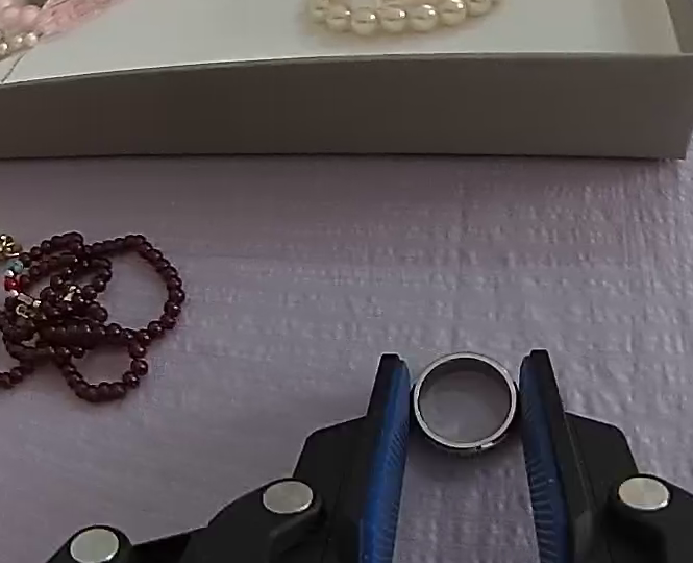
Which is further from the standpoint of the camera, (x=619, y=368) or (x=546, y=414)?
(x=619, y=368)

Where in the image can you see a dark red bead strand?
[66, 312]

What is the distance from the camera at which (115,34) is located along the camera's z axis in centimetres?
23.4

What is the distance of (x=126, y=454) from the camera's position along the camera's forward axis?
0.138m

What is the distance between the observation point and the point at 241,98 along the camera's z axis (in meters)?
0.157

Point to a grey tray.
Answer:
[279, 130]

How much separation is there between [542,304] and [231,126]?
0.303 feet

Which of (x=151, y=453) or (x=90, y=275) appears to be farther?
(x=90, y=275)

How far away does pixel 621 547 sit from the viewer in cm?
7.0

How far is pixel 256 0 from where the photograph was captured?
225 mm

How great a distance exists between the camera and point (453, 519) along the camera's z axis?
0.382 feet

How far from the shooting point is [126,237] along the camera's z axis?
6.57 inches

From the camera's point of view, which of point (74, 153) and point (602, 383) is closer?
point (602, 383)

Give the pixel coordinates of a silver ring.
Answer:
[465, 402]

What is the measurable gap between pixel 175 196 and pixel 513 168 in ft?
0.306

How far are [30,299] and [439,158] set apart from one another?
118mm

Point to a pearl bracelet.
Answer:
[403, 10]

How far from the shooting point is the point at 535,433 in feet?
0.316

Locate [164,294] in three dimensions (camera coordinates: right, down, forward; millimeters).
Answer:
(-46, 4, 158)

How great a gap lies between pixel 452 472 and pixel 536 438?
0.103 ft

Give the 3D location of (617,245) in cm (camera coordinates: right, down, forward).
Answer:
(6.3, -0.8, 14.1)
